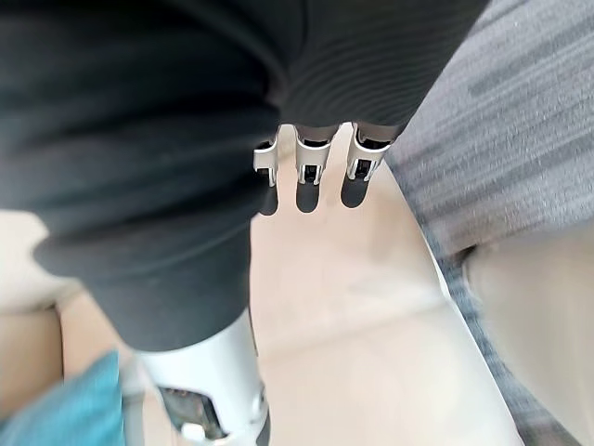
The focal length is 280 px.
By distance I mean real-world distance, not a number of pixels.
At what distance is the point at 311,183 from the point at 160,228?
4.82 inches

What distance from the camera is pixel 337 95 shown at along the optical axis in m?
0.075

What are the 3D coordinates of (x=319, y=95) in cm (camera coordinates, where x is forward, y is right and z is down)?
(7.4, 0.8, -3.7)

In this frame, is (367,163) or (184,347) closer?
(184,347)

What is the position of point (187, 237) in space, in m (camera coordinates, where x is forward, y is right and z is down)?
(0.056, -0.020, 0.000)

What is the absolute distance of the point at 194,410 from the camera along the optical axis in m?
0.064

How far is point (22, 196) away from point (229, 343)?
4.8 cm

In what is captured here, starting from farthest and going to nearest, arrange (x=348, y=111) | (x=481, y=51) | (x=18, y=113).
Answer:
(x=481, y=51) → (x=348, y=111) → (x=18, y=113)

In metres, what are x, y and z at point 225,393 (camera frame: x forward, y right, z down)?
(0.065, -0.015, 0.037)

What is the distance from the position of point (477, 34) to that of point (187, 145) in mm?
721

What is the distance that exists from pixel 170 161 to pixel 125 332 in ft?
0.129

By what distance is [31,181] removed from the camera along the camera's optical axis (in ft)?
0.148

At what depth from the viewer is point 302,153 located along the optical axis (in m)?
0.145

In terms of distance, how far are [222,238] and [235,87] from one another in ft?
0.097

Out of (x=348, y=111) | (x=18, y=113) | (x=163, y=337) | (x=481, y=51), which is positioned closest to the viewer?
(x=18, y=113)

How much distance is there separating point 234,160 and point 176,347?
0.140ft

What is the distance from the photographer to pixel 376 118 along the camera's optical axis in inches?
3.50

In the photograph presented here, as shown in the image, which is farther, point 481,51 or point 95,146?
point 481,51

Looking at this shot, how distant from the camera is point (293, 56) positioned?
6.0cm

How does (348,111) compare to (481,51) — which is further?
(481,51)

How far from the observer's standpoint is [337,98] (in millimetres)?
77

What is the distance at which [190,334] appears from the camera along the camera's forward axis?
6.2 centimetres

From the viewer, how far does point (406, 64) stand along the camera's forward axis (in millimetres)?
69
